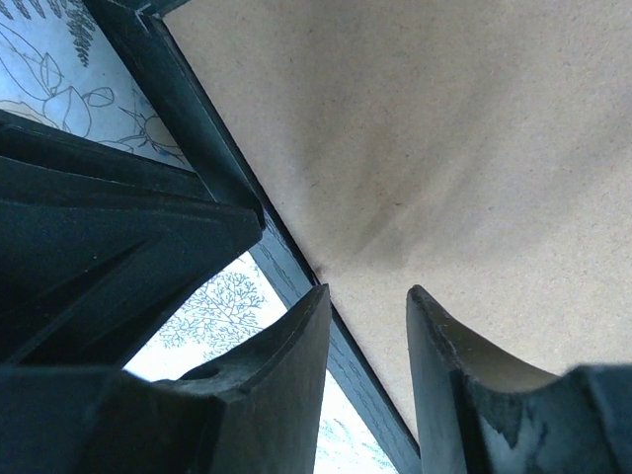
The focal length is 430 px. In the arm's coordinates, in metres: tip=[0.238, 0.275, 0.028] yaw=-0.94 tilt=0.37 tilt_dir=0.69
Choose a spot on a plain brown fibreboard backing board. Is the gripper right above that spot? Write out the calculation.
Plain brown fibreboard backing board: pixel (514, 153)
Spot straight below the gripper: (368, 267)
Error right in the picture ≈ 0.049 m
Error up in the picture ≈ 0.046 m
Picture right, in the arm's axes = (cos(yaw), sin(yaw)) = (cos(-0.94), sin(-0.94)) = (0.590, -0.808)
Picture up, in the arm's axes = (-sin(yaw), cos(yaw)) = (0.808, 0.590)
Move = error right × picture right + error up × picture up = 0.049 × (0.590, -0.808) + 0.046 × (0.808, 0.590) = (0.066, -0.012) m
Goal = tip + move = (0.238, 0.275) + (0.066, -0.012) = (0.304, 0.263) m
Length of the move = √(0.066² + (-0.012)²) = 0.067 m
Lined up (within 0.02 m)? 0.067 ≥ 0.02, so no
